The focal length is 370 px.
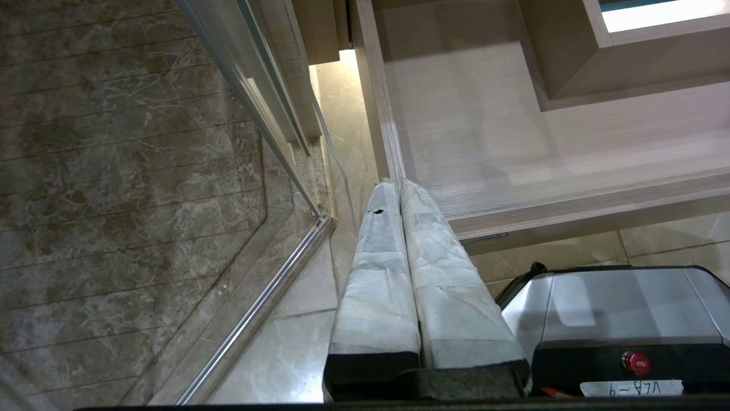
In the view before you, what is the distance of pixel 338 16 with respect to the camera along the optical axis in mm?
532

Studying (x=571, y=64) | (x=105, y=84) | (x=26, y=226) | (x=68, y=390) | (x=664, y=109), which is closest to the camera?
(x=571, y=64)

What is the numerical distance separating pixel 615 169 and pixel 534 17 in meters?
0.244

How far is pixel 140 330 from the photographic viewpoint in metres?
0.704

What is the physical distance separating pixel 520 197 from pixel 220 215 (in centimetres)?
56.6

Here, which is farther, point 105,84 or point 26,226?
point 105,84

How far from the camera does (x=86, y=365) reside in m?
0.693

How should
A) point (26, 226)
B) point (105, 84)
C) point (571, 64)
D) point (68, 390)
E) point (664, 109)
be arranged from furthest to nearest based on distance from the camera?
1. point (105, 84)
2. point (26, 226)
3. point (68, 390)
4. point (664, 109)
5. point (571, 64)

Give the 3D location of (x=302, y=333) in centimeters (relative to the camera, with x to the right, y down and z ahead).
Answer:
(-11.1, 23.5, 71.5)

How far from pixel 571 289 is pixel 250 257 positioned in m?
0.557

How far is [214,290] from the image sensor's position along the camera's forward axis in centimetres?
72.1

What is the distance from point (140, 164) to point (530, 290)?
786mm

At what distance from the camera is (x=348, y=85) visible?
2.766 ft

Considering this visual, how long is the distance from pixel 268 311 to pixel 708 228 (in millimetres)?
892

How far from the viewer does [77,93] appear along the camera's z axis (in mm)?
846

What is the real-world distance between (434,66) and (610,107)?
0.857ft

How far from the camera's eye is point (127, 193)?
0.777 metres

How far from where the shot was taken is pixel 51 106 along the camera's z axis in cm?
84.0

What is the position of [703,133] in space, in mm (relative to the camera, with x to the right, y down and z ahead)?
(486, -110, 520)

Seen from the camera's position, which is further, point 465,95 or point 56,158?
point 56,158

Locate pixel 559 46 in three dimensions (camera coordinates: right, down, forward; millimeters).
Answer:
(264, -218, 487)

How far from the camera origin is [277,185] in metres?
0.776

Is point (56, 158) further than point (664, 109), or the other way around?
point (56, 158)
